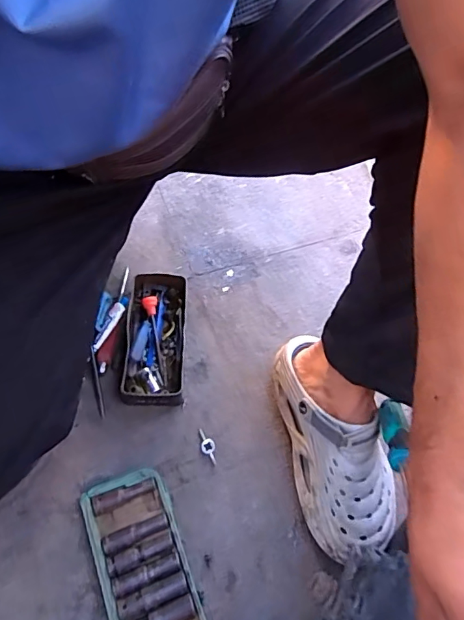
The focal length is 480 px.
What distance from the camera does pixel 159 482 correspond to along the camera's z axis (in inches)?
24.27

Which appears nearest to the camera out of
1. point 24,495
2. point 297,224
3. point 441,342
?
point 441,342

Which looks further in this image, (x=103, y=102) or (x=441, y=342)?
(x=441, y=342)

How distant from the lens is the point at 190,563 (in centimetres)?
58.8

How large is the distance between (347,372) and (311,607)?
0.276 meters

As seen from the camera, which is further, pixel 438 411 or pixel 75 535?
pixel 75 535

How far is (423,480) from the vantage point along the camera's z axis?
1.041 feet

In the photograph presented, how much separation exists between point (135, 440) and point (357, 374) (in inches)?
12.17

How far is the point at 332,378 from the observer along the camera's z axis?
0.596 metres

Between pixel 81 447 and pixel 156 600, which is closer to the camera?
pixel 156 600

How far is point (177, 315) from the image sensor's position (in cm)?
74.5

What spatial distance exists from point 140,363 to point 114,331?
2.40 inches

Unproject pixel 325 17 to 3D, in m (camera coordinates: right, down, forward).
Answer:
(0.078, -0.247, 0.388)

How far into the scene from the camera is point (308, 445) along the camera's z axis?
0.621 meters

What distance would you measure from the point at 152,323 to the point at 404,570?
44.5 cm

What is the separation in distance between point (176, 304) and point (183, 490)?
269 millimetres

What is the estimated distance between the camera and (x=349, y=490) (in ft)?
1.910

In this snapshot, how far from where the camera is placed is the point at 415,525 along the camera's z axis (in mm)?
320

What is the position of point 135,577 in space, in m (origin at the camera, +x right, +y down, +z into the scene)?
(-0.112, 0.302, 0.561)

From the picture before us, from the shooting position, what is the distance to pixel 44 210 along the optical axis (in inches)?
17.55

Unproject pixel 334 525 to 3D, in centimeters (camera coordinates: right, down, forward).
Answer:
(11.9, 25.0, 58.0)

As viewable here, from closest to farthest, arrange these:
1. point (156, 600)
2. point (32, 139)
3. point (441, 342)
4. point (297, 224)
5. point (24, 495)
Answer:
point (32, 139), point (441, 342), point (156, 600), point (24, 495), point (297, 224)

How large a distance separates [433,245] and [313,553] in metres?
0.463
